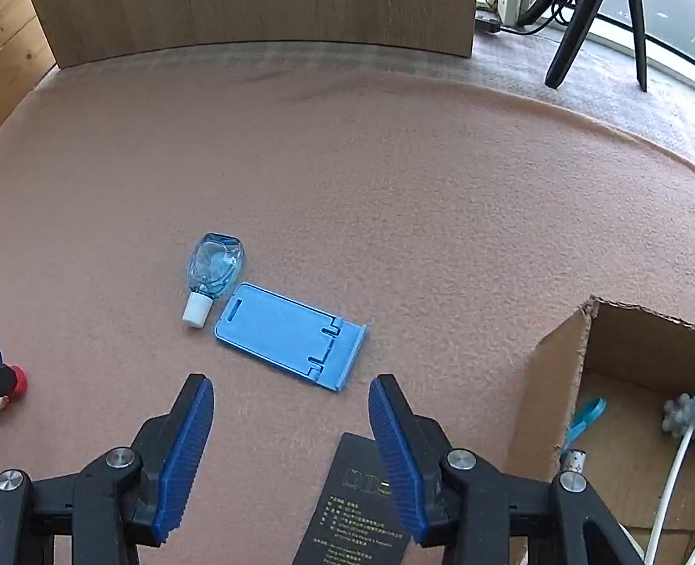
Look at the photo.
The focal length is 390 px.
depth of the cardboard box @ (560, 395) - 0.131m
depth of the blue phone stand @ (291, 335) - 0.199m
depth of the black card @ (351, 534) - 0.159m
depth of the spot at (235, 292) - 0.212m
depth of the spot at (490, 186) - 0.239m
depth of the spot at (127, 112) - 0.307m
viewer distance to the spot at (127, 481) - 0.062m
